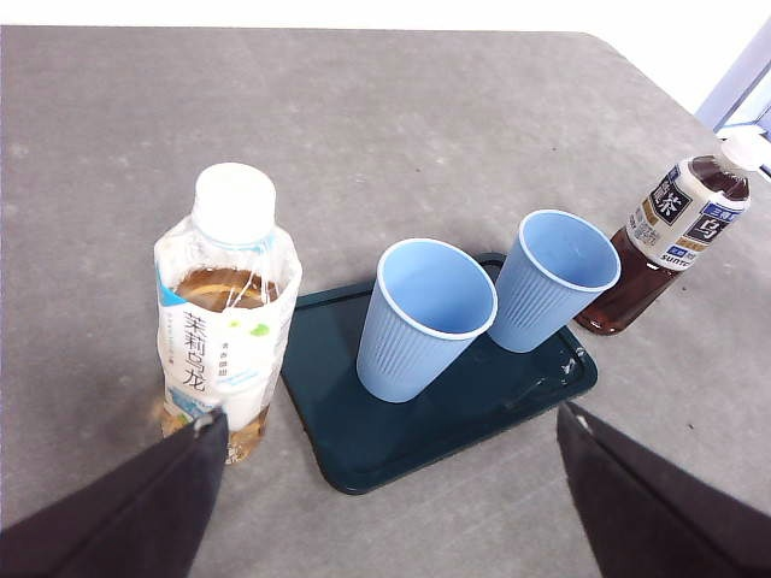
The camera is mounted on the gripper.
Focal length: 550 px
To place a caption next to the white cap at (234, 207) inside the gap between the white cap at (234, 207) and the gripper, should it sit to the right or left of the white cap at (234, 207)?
right

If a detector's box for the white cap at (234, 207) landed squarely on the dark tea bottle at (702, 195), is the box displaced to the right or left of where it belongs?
right

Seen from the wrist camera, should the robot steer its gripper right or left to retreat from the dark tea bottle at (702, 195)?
left

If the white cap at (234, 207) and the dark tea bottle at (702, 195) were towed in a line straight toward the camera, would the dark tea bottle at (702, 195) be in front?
no

